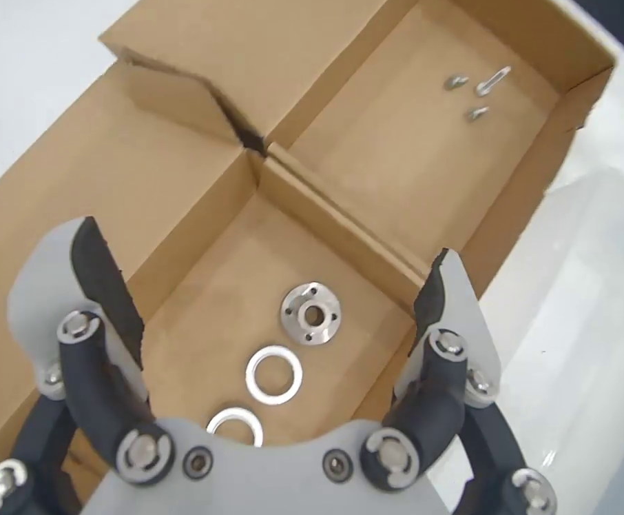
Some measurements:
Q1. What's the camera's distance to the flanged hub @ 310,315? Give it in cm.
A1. 30.8 centimeters

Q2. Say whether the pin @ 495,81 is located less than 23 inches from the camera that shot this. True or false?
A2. true

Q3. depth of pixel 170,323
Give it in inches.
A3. 11.4 inches

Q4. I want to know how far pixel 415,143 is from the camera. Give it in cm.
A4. 35.2 centimeters

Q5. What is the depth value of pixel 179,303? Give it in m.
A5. 0.292 meters

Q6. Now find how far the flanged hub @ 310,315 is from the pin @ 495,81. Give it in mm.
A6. 310 millimeters

